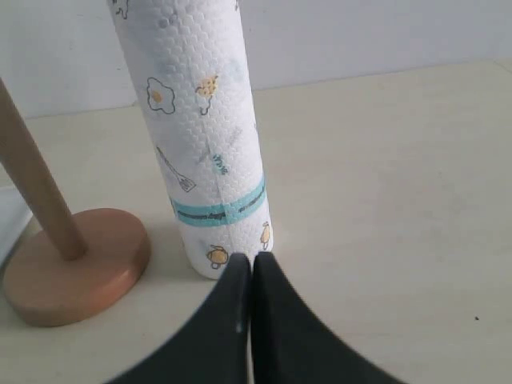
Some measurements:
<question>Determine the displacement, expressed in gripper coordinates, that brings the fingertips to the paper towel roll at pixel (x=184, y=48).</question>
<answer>left: 40 millimetres; up: 60 millimetres; forward: 147 millimetres</answer>
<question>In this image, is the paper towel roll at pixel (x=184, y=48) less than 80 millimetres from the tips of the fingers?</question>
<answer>nope</answer>
